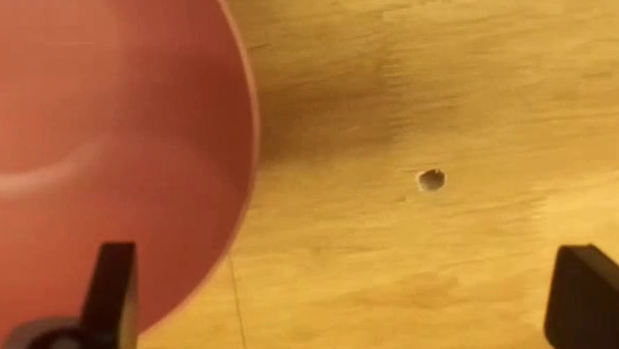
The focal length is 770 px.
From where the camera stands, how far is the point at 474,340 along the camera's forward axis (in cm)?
35.0

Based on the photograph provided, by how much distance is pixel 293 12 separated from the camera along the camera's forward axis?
0.256m

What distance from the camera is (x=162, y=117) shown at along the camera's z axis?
247 millimetres

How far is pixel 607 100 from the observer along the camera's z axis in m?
0.294

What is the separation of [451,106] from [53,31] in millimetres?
141

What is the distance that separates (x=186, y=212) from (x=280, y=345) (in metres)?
0.121

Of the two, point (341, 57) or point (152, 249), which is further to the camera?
point (341, 57)

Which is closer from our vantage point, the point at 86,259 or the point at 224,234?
the point at 224,234

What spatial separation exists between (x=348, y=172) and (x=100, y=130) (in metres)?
0.094

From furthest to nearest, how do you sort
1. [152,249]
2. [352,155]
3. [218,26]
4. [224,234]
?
[352,155] > [152,249] > [224,234] > [218,26]

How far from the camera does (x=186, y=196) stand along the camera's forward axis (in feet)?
0.781

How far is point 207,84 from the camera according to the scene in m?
0.223

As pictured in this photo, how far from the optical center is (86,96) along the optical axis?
25.5 cm

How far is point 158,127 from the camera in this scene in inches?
9.83

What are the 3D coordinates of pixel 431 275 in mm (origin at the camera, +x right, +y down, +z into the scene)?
(49, 42, 327)

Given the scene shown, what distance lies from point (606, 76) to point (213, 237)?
0.155 meters

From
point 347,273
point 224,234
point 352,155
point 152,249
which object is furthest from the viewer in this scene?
point 347,273

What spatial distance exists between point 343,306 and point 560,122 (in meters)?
0.112

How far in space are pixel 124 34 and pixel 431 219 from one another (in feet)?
0.461

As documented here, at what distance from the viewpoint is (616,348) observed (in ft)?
0.473

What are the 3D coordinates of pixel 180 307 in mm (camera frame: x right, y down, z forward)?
(-37, 38, 219)

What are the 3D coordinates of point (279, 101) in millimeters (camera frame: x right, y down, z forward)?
(-11, -26, 273)
